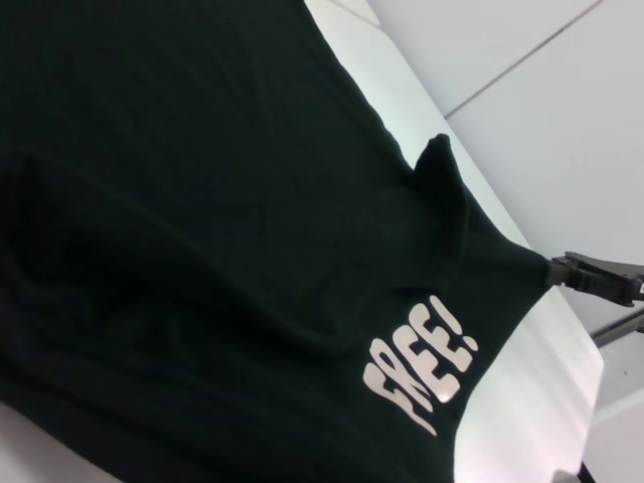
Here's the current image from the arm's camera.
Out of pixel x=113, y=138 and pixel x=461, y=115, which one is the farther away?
Between pixel x=113, y=138 and pixel x=461, y=115, the one lying at greater depth is pixel x=461, y=115.
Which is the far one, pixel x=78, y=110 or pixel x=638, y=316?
When pixel x=78, y=110 and pixel x=638, y=316 are compared by camera distance, the farther is pixel x=638, y=316.
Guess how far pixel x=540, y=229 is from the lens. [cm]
Relative to the camera, pixel x=540, y=229 sits at a depth of 89.9 centimetres.
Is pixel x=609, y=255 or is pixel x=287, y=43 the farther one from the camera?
Of pixel x=609, y=255 and pixel x=287, y=43, the one with the larger depth is pixel x=609, y=255.
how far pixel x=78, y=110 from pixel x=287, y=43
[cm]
The Euclidean distance from pixel x=78, y=110 to pixel x=287, y=43 measures 25.9 centimetres.
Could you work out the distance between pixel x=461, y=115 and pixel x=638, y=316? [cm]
distance from pixel x=461, y=115 to pixel x=638, y=316 is roughly 38.3 centimetres
